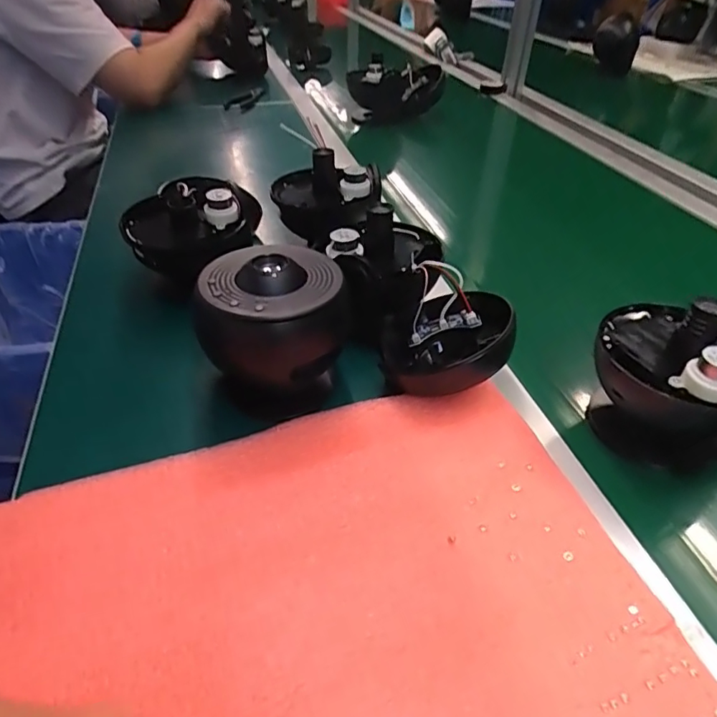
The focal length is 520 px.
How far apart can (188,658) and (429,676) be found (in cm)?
12.4

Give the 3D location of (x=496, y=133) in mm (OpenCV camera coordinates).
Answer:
(309, -504, 1160)

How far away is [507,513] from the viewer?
33.2 cm

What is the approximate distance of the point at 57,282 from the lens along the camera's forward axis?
105.6cm

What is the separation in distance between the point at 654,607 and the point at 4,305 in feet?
3.907

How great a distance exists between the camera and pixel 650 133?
157.7 centimetres

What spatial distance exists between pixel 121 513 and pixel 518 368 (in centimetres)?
159.5

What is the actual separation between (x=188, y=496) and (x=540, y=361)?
1.531 m

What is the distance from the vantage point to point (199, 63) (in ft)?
3.859

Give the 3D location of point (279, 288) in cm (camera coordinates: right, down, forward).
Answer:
(-5.4, -4.8, 35.5)

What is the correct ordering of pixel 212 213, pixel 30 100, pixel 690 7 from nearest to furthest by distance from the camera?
pixel 212 213 < pixel 30 100 < pixel 690 7

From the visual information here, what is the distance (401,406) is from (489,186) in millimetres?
1054

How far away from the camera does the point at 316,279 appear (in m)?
0.370

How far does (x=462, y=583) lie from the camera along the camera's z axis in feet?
0.970

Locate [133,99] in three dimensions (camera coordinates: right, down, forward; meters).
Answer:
(-0.475, -0.546, 1.090)

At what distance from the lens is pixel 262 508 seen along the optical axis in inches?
13.18

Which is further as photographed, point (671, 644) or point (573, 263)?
point (573, 263)

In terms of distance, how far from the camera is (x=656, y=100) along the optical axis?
1518 millimetres

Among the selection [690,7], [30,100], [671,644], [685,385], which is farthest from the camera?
[690,7]

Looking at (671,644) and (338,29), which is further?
(338,29)

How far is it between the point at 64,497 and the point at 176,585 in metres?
0.105

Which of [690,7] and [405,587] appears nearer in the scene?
[405,587]

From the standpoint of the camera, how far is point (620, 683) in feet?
0.854
